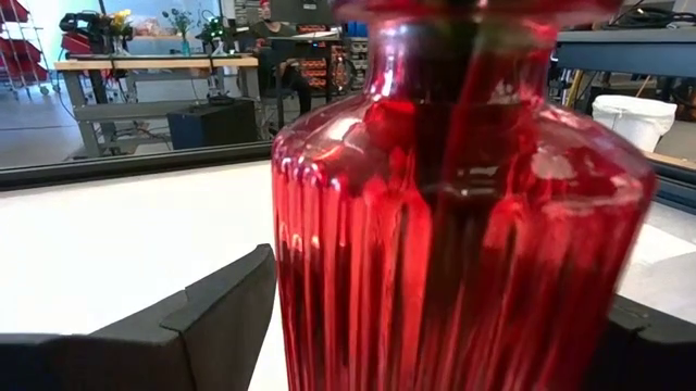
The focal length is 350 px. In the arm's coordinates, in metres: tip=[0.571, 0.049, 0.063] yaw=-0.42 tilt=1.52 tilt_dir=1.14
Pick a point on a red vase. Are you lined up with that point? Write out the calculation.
Red vase: at (462, 196)
Where the gripper would land if it went straight down: below the image
Gap right in the image ≈ 0.002 m
Gap up in the image ≈ -0.047 m (as if seen from straight overhead; perspective puts the point's pixel above the landing spot)
Image right, in the arm's axes = (cos(yaw), sin(yaw)) = (cos(-0.42), sin(-0.42)) = (0.913, -0.408)
Image up, in the arm's axes = (-sin(yaw), cos(yaw)) = (0.408, 0.913)
Move = gap right · image right + gap up · image up = 0.002 · (0.913, -0.408) + (-0.047) · (0.408, 0.913) = (-0.017, -0.044) m
New position = tip + move = (0.571, 0.049) + (-0.017, -0.044) = (0.554, 0.005) m
Distance to move = √((-0.017)² + (-0.044)²) = 0.047 m
Lined up (within 0.02 m)? 0.047 ≥ 0.02, so no
